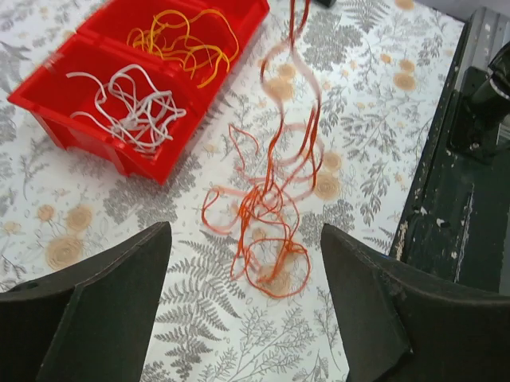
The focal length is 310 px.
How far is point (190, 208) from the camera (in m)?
0.385
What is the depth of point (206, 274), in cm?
35.5
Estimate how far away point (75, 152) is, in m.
0.398
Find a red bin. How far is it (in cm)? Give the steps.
Position in the image: (48, 96)
Edges: (82, 24), (212, 103)
Size in the image = sqrt((212 - 82)**2 + (103 - 24)**2) = 152 px
Actual size ~ 18.4 cm
Distance = focal length * actual size / size in the image = 310 * 18.4 / 152 = 37.5 cm
